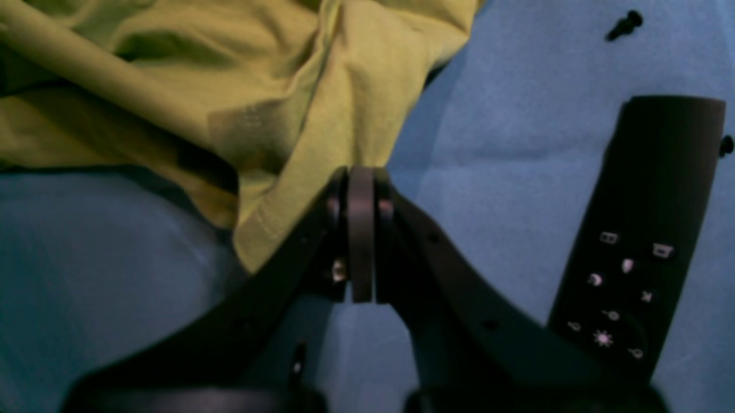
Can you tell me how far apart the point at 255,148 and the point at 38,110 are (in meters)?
0.121

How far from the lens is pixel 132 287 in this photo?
17.7cm

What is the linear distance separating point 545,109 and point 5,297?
1.066 ft

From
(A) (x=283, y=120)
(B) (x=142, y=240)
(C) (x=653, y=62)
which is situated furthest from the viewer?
(B) (x=142, y=240)

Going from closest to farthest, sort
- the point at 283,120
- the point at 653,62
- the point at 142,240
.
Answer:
the point at 283,120 → the point at 653,62 → the point at 142,240

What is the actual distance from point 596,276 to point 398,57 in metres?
0.132

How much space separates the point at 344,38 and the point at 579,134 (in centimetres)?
12.2

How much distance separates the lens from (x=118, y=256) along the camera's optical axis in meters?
0.178

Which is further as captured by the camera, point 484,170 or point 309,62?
point 484,170

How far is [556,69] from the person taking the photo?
0.518 ft

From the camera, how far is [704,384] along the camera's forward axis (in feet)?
0.476

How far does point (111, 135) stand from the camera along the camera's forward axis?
15.1 cm

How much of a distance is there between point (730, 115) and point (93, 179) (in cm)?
33.5

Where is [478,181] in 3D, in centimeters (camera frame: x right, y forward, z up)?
(5.7, 16.1, 1.3)

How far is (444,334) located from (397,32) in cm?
11.7

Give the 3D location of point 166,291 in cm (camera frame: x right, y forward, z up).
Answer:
(-11.2, 17.5, -4.7)

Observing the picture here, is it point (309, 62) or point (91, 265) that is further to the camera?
point (91, 265)

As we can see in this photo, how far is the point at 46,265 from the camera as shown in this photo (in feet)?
0.598

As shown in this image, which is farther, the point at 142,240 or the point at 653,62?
the point at 142,240

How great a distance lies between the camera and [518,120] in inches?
6.27

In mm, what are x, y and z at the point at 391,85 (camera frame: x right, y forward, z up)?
(10, 126, 49)

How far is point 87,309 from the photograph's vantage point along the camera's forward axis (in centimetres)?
17.9

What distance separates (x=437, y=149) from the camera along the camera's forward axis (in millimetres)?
163
